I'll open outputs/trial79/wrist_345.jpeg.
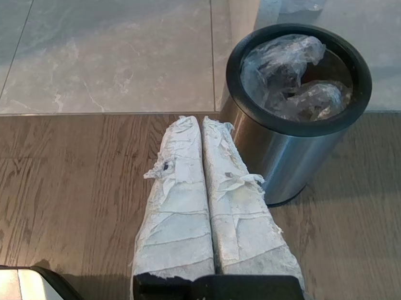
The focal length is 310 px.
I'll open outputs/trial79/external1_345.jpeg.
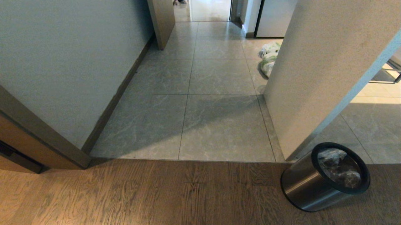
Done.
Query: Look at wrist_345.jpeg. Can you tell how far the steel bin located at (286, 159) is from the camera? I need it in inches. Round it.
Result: 20 inches
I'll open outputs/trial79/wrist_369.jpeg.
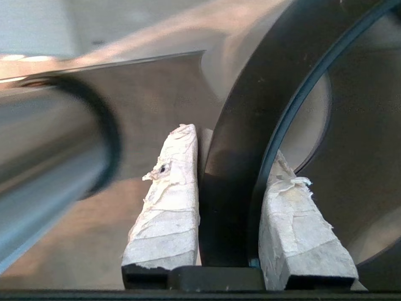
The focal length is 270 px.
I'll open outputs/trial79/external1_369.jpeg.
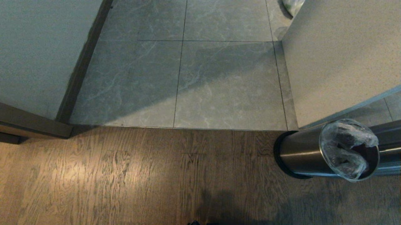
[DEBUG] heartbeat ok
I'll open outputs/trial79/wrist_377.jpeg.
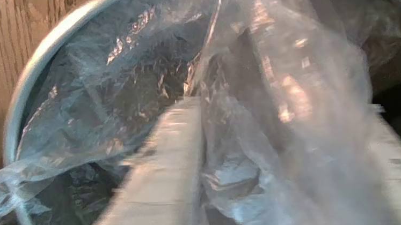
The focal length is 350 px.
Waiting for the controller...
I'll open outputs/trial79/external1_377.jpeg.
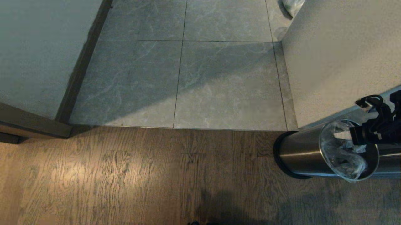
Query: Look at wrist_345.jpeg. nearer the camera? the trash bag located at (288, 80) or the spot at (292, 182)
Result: the trash bag located at (288, 80)
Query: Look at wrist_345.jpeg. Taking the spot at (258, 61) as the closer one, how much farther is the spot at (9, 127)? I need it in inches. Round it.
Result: 12 inches
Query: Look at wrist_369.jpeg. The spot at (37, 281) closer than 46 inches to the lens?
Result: yes
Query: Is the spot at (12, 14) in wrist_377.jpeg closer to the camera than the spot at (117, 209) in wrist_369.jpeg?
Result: yes
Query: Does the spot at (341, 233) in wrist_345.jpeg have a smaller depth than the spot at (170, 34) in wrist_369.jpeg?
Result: no
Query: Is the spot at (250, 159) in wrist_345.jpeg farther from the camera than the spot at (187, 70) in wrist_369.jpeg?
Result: yes
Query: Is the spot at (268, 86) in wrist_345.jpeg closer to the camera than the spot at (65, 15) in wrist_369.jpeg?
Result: no
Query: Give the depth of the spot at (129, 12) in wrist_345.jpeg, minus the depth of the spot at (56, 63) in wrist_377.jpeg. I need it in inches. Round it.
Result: 34 inches
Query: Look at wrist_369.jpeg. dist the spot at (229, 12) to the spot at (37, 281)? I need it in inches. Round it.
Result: 26 inches
